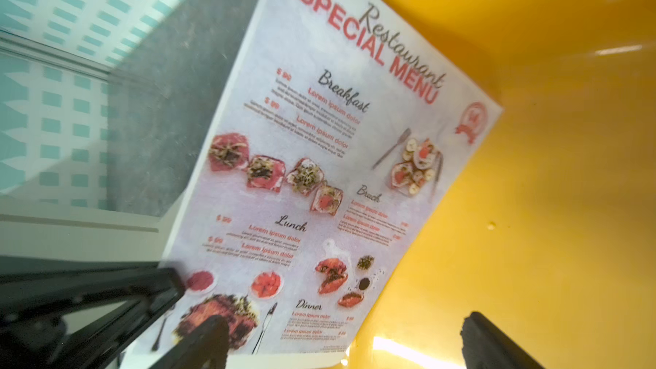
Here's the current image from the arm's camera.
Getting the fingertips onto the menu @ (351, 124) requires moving three millimetres to the right, sixty millimetres up and seventy-four millimetres forward.
